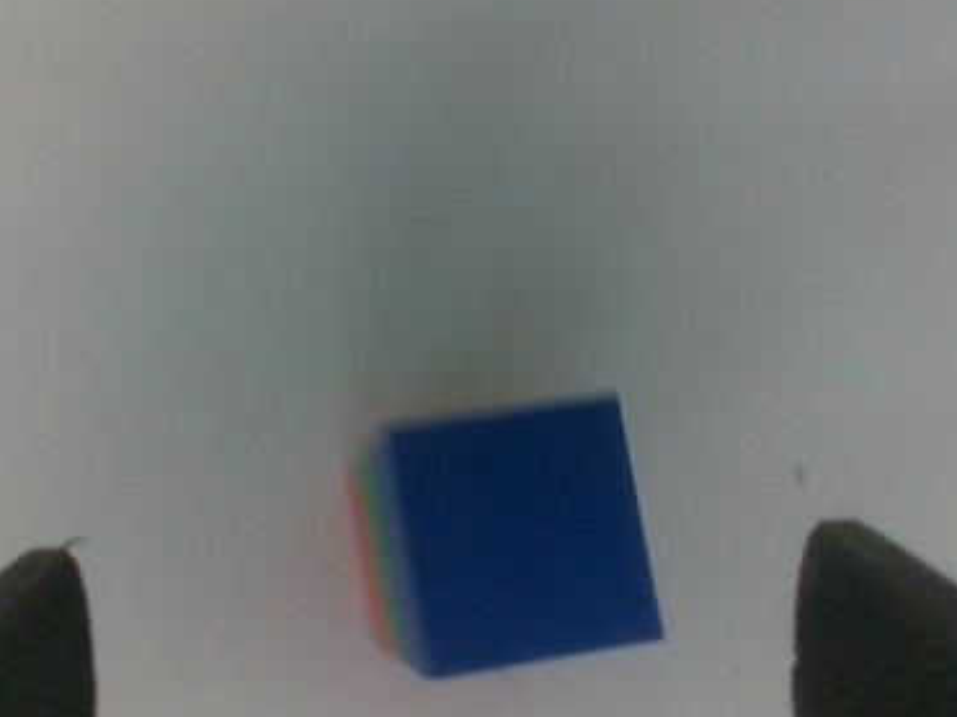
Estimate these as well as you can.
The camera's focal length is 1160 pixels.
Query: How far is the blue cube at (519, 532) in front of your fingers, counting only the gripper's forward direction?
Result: About 11.4 cm
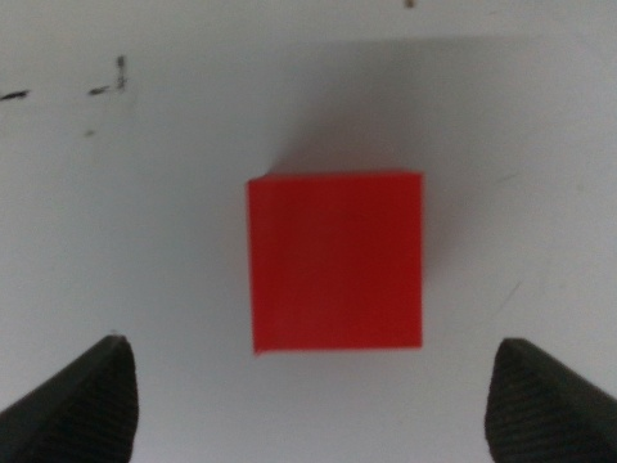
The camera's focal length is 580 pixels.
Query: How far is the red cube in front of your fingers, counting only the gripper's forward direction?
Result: About 5.3 cm
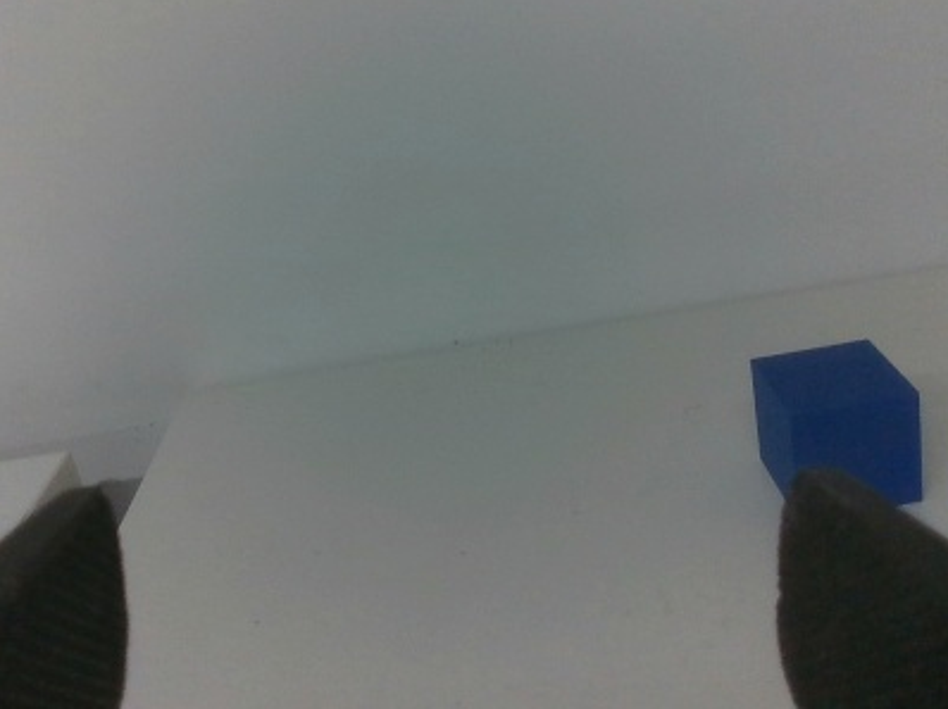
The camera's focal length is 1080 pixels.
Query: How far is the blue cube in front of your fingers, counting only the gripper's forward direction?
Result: About 27.4 cm
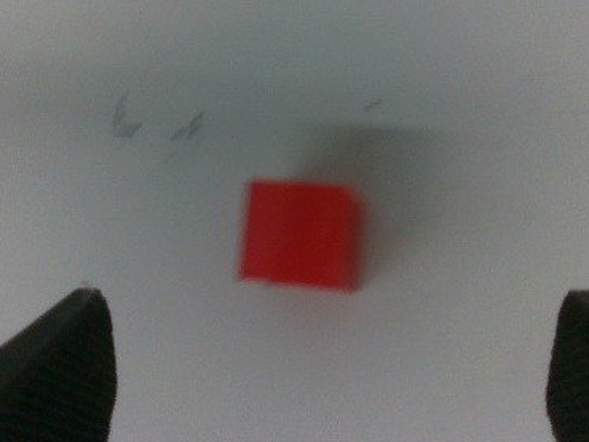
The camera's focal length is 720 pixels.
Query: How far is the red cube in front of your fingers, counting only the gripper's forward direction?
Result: About 20.1 cm
